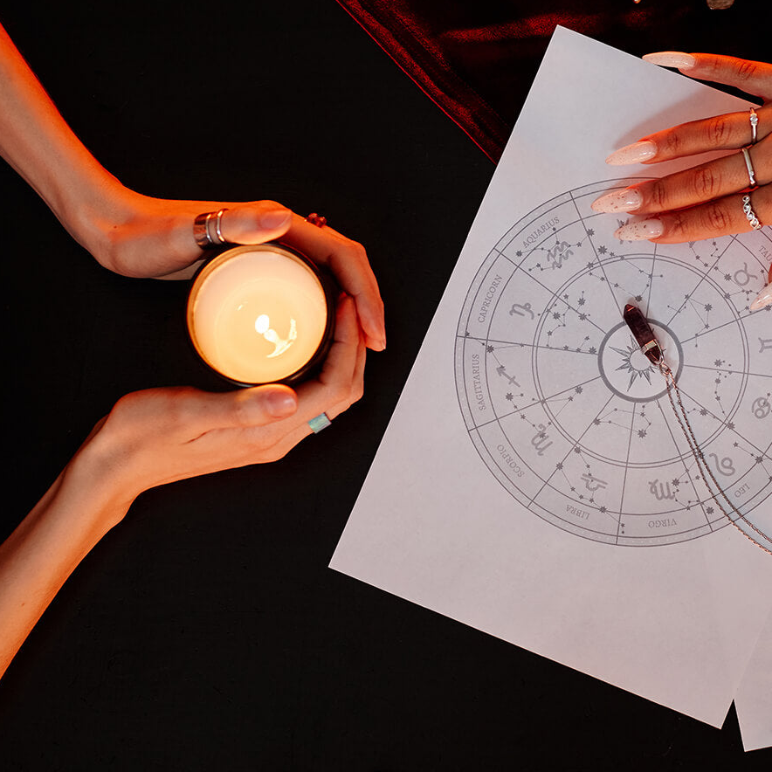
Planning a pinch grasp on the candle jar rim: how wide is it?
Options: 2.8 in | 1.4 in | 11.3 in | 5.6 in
2.8 in
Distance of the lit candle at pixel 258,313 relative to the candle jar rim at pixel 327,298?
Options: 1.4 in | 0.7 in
1.4 in
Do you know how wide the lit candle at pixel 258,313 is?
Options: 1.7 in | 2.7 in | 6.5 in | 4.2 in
2.7 in
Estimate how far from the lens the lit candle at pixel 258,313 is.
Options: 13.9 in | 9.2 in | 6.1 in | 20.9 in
20.9 in
